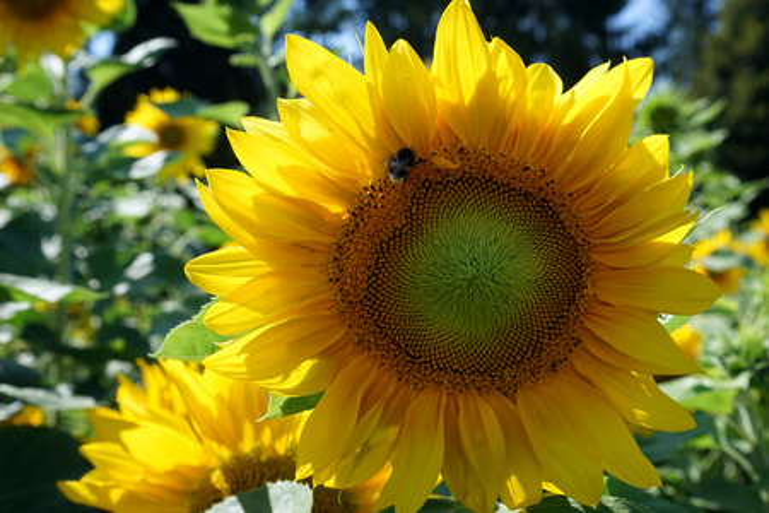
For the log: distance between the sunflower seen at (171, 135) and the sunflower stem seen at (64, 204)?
0.71 m
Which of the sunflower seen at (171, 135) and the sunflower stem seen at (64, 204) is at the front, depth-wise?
the sunflower stem
